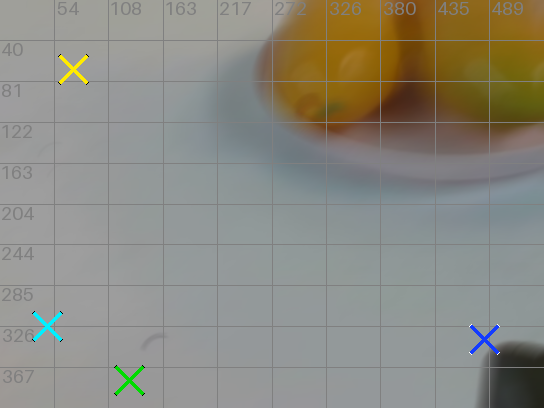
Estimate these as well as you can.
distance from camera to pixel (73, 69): 456 millimeters
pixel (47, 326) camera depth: 289 millimeters
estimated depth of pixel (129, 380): 265 millimeters
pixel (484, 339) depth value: 268 millimeters
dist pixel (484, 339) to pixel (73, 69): 301 millimeters
